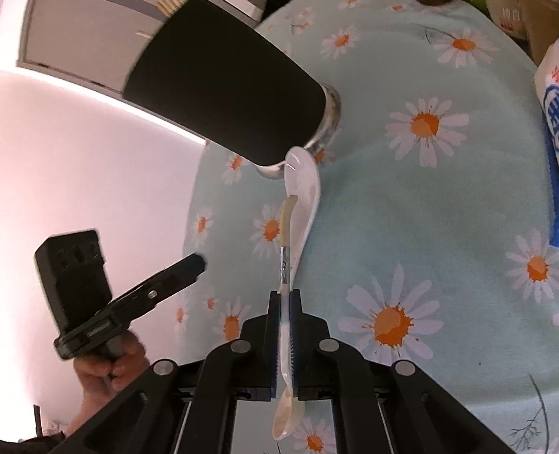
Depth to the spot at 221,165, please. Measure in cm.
32.3
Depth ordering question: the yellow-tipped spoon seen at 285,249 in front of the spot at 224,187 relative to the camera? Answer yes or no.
yes
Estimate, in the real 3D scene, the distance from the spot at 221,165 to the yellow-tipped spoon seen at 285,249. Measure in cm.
23.6
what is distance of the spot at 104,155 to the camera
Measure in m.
1.146
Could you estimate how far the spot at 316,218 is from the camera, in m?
0.174
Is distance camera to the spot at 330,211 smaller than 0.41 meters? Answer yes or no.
yes
